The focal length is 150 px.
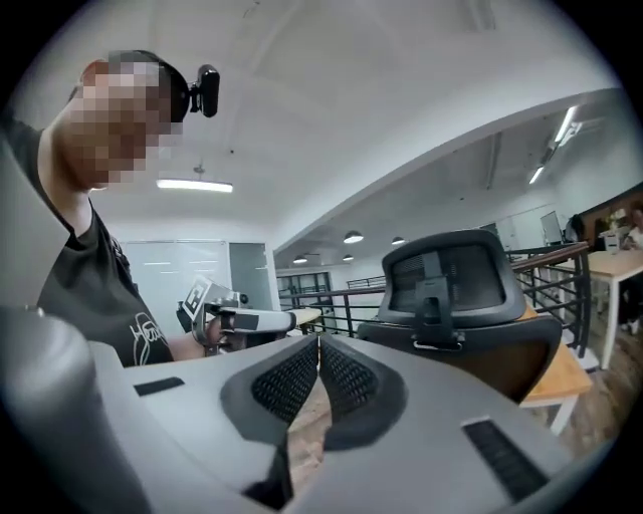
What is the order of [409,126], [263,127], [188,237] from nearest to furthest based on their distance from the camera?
[409,126], [263,127], [188,237]

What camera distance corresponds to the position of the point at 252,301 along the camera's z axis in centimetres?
352.1

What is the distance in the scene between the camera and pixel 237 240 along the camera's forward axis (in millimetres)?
3604

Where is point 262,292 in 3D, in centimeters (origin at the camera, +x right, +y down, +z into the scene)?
(-152.8, 93.9, 372.5)

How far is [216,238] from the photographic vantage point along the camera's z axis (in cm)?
336.8

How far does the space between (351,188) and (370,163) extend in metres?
0.44

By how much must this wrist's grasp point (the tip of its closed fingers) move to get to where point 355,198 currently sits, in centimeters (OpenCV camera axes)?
(49.4, -90.4, 200.2)

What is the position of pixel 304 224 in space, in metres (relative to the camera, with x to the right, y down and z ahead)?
(-0.330, -0.628, 2.917)

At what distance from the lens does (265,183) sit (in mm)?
3606

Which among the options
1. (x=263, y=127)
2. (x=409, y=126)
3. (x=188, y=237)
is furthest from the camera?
(x=188, y=237)

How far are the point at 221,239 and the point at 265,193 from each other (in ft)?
5.69

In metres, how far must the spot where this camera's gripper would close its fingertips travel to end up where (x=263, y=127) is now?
3.34

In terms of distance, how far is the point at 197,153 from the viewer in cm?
222.5

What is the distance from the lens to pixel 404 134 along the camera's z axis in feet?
4.71

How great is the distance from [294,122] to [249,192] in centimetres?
223.6

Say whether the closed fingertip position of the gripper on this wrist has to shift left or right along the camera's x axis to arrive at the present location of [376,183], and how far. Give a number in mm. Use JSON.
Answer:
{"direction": "right", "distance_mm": 707}

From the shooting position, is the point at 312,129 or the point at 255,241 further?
the point at 255,241

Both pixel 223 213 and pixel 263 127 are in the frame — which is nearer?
pixel 263 127

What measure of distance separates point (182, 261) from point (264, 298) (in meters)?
2.20

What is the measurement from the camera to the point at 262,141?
2454 millimetres

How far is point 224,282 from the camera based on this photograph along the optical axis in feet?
10.47

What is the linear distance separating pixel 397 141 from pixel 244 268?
396.6cm

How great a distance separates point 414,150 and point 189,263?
456.3cm

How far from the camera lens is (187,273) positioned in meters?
2.76

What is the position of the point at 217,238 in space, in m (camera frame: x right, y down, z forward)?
(-2.640, -0.457, 3.391)

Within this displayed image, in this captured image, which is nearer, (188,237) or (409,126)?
(409,126)
